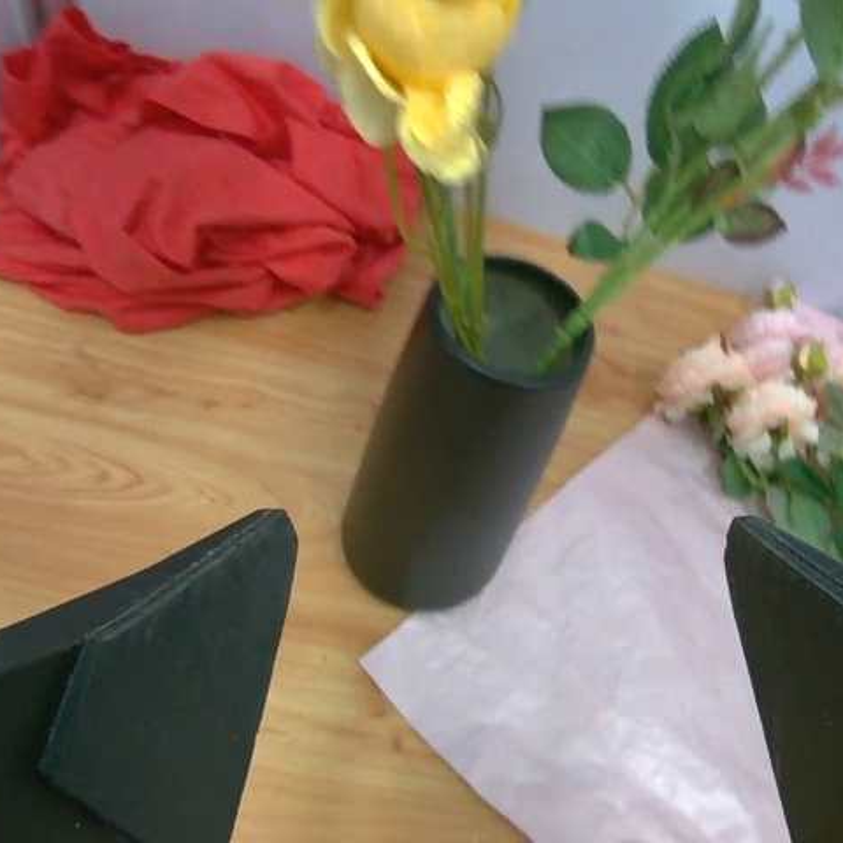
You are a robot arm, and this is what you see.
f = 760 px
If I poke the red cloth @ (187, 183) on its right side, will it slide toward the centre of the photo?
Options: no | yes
no
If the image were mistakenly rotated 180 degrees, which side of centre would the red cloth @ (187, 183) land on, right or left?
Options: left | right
right
